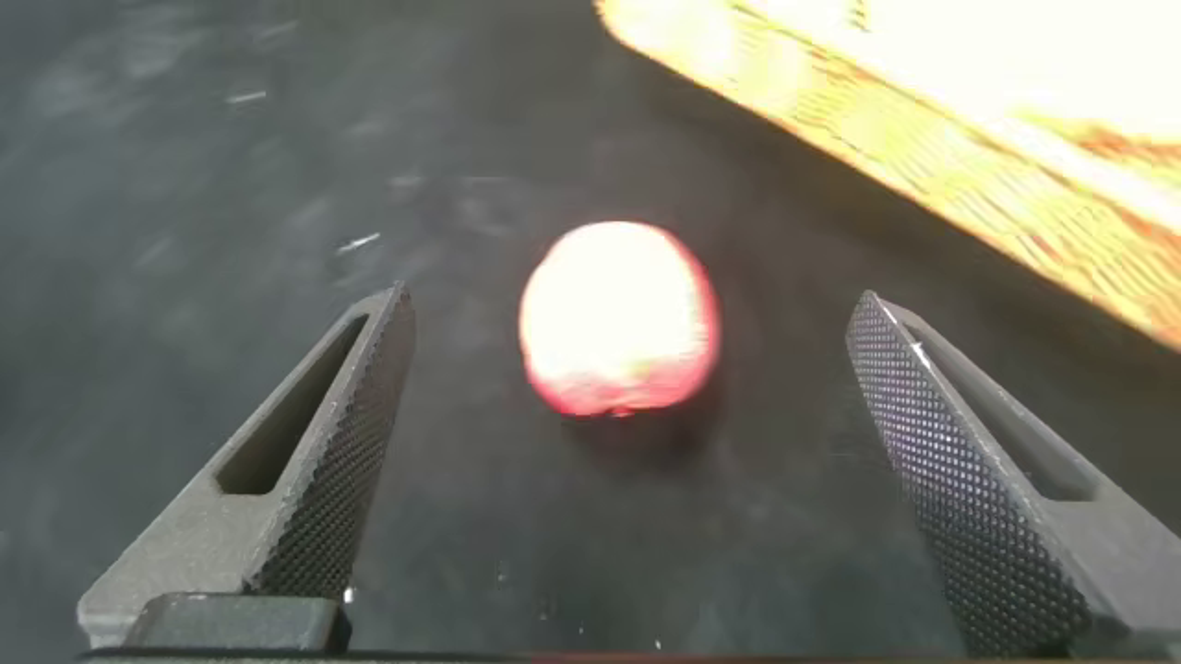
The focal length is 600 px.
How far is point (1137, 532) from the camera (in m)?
0.074
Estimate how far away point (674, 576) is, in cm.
24.3
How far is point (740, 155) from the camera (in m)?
0.257
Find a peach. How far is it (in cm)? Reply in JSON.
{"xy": [617, 318], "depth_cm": 19.2}
